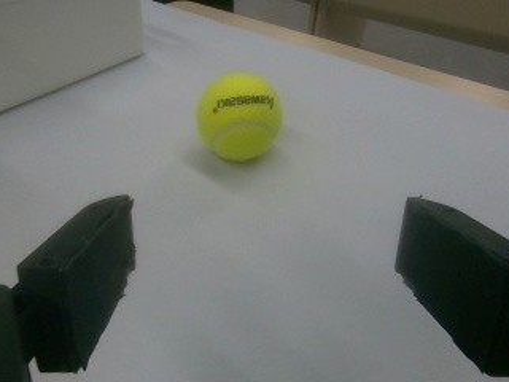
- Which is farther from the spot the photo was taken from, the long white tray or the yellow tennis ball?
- That would be the long white tray.
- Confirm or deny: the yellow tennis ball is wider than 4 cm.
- yes
